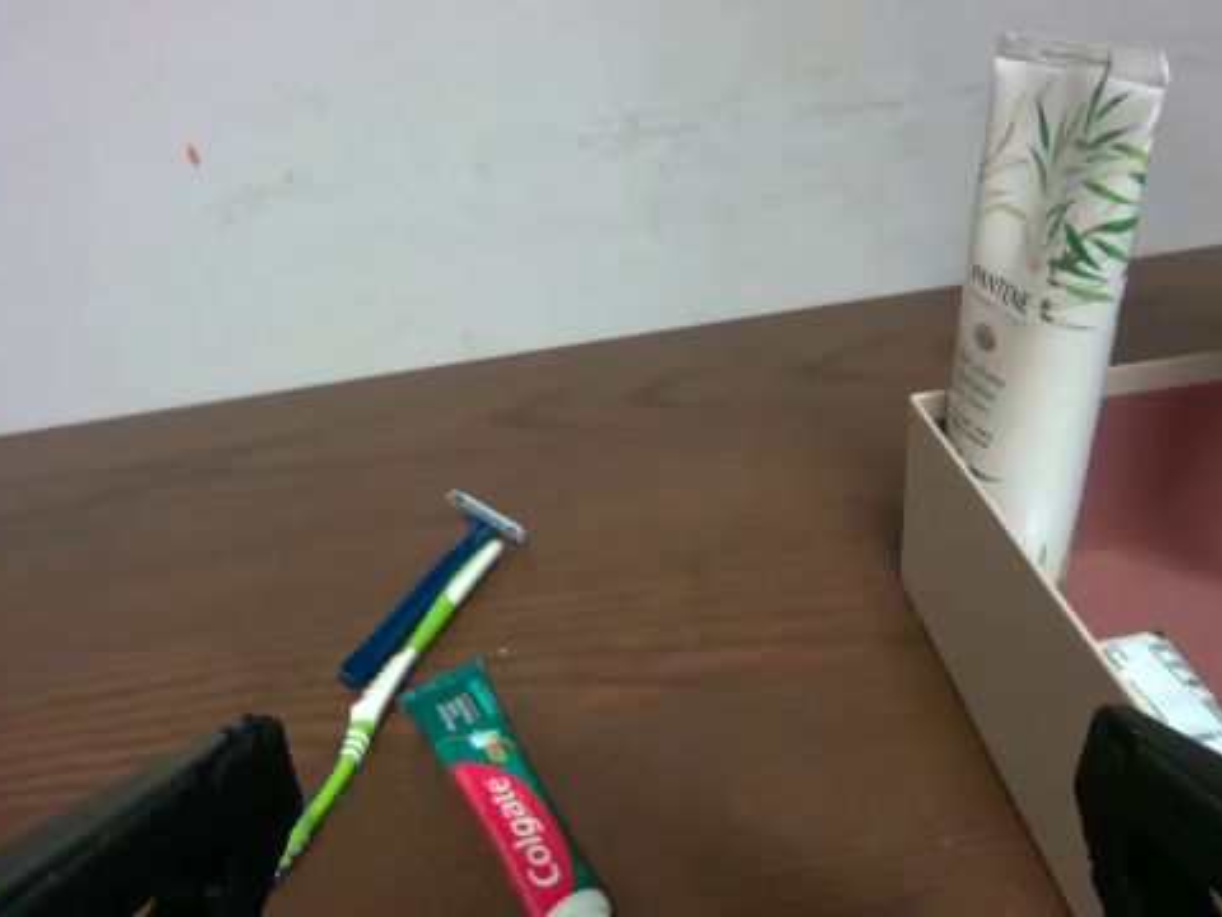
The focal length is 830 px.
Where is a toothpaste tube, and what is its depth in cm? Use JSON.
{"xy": [451, 709], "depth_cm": 31.3}
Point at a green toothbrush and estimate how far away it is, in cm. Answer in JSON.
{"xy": [372, 701], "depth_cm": 32.2}
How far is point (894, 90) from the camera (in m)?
0.56
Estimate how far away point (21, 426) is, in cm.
59.3
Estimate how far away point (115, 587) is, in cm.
42.2
